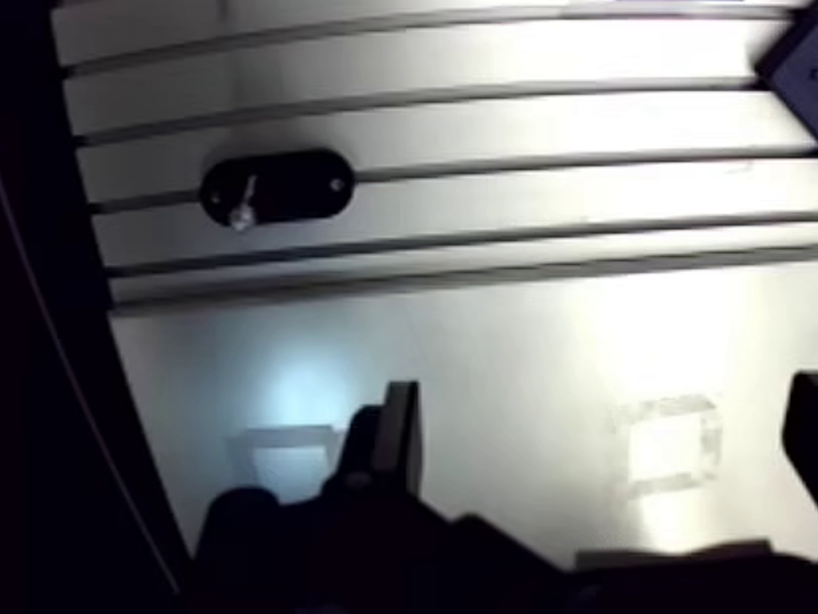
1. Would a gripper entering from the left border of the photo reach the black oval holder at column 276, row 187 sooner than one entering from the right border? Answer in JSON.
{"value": "yes"}
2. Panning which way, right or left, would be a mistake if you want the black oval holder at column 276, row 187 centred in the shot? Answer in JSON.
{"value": "right"}
